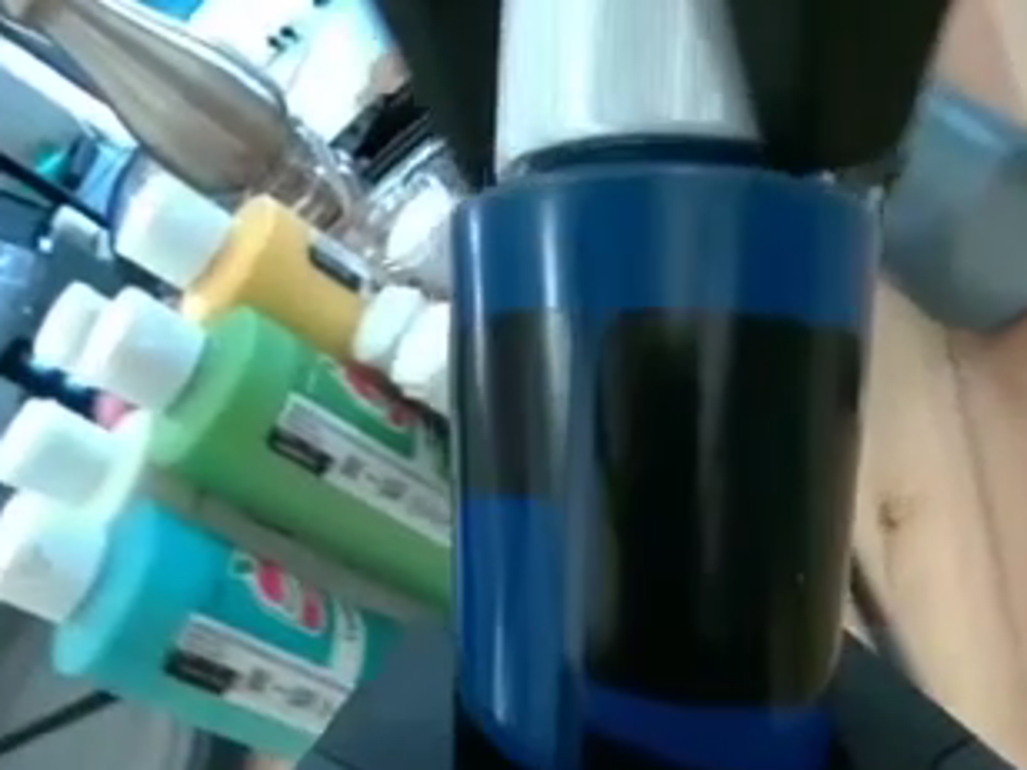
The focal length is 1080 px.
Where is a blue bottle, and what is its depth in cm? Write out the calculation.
Location: (198, 631)
Opposite edges: (135, 697), (214, 539)
Apparent size = √((214 − 135)² + (697 − 539)²) = 177 px
True size ≈ 4.4 cm
Distance from the camera = focal length × true size / apparent size = 1080 × 4.4 / 177 = 26.8 cm
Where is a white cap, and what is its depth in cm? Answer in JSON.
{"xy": [621, 65], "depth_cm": 7.2}
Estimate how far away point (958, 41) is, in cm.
33.4
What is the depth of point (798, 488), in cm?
7.3
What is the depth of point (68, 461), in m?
0.301
